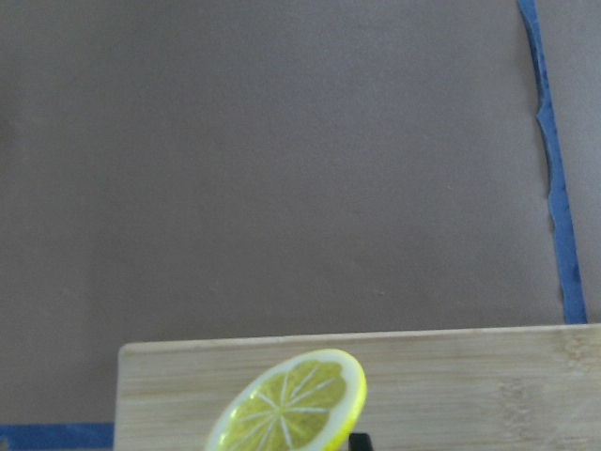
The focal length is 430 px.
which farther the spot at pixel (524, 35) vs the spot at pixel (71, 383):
the spot at pixel (524, 35)
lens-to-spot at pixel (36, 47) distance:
224mm
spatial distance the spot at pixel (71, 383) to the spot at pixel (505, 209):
213mm
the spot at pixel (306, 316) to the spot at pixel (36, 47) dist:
195mm
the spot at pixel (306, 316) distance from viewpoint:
196mm
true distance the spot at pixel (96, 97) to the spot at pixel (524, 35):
226mm
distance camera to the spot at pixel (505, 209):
210mm
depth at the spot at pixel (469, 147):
217mm
